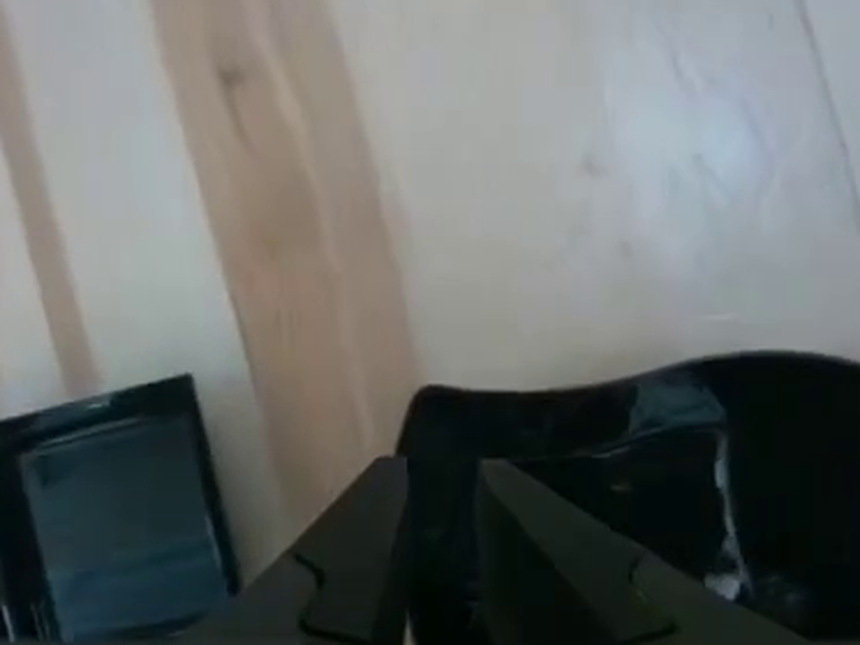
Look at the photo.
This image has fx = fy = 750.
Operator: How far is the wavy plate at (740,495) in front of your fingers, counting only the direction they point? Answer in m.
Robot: 0.018
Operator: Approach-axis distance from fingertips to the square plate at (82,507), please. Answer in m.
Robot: 0.048
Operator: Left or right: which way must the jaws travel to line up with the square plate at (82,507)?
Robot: left
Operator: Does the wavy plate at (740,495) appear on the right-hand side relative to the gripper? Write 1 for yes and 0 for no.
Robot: 1
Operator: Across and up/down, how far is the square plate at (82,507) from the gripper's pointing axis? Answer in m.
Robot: left by 0.075; down by 0.033
